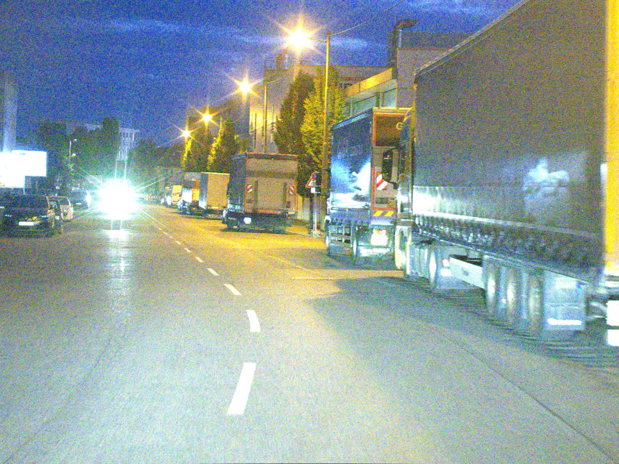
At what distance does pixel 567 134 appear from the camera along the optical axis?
14005 millimetres

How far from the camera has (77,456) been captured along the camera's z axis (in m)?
7.95

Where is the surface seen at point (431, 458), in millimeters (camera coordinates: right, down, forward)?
(738, 1363, 8036)

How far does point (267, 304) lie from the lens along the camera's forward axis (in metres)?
19.2

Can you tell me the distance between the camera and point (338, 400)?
33.8 ft

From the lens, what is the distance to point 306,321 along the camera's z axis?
1692 cm

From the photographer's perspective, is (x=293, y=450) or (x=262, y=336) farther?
(x=262, y=336)

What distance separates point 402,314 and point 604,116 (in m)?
6.48

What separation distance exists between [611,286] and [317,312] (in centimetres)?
674

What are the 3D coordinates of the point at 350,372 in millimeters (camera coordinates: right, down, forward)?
(370, 1267, 12010)

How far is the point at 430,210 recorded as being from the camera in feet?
80.9

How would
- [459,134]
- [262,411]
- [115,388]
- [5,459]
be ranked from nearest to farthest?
[5,459], [262,411], [115,388], [459,134]

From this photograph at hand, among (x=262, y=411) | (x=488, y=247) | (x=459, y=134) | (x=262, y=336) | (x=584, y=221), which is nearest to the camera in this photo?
(x=262, y=411)

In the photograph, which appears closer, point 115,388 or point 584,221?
point 115,388

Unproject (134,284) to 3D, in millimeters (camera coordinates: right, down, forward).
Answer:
(-3087, 925, 23305)

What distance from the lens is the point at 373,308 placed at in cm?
1896

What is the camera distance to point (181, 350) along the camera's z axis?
44.5ft

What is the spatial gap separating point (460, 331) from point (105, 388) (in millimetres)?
6109

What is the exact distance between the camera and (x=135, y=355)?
1305 centimetres

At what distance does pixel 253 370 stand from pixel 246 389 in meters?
1.35

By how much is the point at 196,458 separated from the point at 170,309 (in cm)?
1020

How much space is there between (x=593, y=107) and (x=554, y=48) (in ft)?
8.65

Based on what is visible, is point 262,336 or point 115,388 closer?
point 115,388
